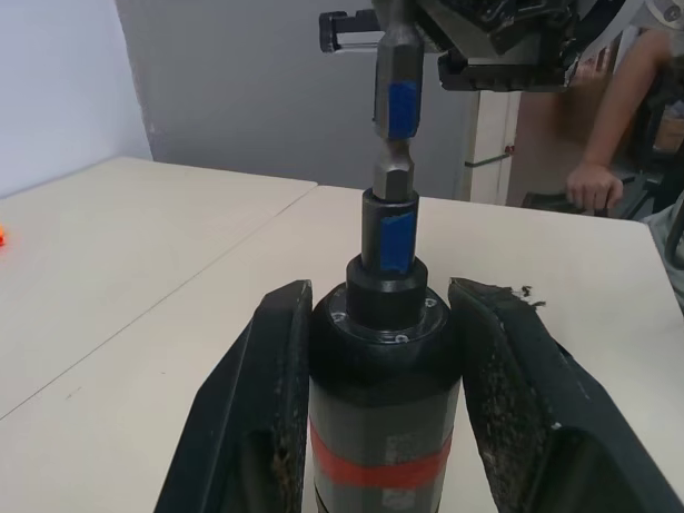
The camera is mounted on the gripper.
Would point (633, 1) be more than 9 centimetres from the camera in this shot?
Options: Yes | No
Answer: Yes
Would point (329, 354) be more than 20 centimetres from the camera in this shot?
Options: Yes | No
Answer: No
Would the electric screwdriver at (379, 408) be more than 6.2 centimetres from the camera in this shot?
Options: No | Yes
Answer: Yes
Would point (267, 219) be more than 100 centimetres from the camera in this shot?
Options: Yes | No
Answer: No
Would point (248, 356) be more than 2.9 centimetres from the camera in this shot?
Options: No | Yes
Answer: Yes
